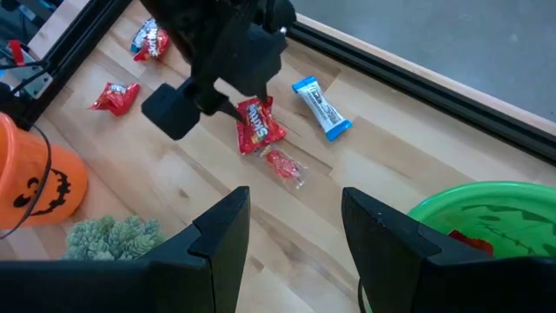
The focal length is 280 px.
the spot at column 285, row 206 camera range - 0.35 m
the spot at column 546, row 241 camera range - 0.21 m
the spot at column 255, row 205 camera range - 0.36 m
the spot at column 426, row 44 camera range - 1.22 m
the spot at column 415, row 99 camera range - 0.34 m
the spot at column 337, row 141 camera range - 0.36 m
